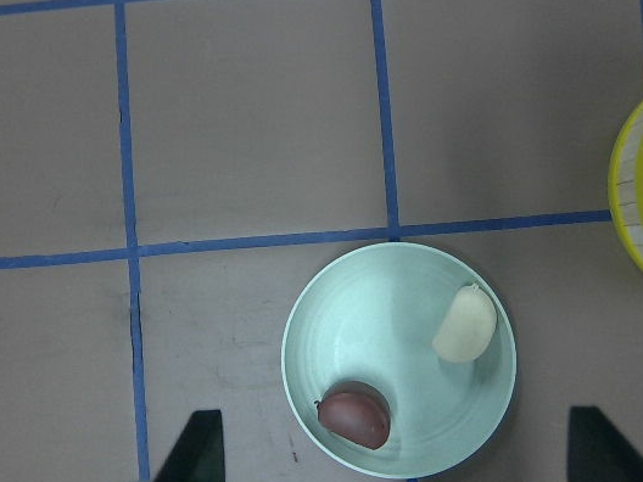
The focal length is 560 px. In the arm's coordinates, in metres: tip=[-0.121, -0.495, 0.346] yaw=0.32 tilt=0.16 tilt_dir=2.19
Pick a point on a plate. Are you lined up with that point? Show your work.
Plate: at (364, 320)
Spot straight below the gripper: (382, 302)
Gap right in the image ≈ -0.016 m
Gap up in the image ≈ -0.016 m
Image right, in the arm's axes = (cos(yaw), sin(yaw)) = (cos(0.32), sin(0.32)) = (0.949, 0.315)
Image up, in the arm's axes = (-sin(yaw), cos(yaw)) = (-0.315, 0.949)
Move = gap right × image right + gap up × image up = -0.016 × (0.949, 0.315) + (-0.016) × (-0.315, 0.949) = (-0.010, -0.020) m
Target = tip + move = (-0.121, -0.495) + (-0.010, -0.020) = (-0.131, -0.515) m
Distance to move = √((-0.010)² + (-0.020)²) = 0.022 m
Lined up (within 0.02 m)? 0.022 ≥ 0.02, so no
